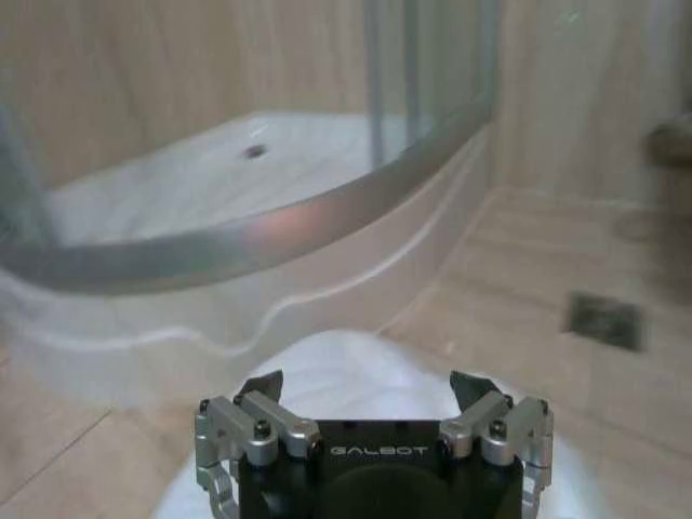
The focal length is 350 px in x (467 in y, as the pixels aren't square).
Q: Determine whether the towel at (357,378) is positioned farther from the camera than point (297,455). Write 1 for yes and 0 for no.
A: 1
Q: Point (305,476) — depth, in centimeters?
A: 11.9
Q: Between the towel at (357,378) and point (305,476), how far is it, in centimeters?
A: 25.0
